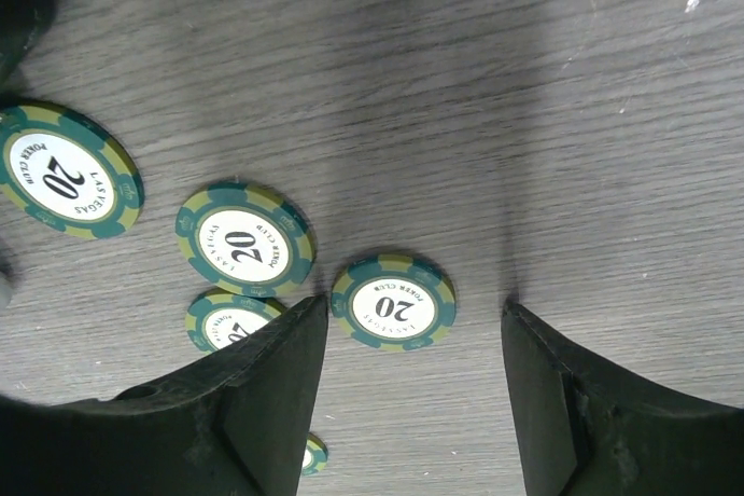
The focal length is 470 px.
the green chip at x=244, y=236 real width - 4.0 cm
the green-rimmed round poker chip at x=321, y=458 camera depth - 21.0 cm
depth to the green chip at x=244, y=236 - 13.4 cm
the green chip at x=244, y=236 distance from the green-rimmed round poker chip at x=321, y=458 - 12.4 cm
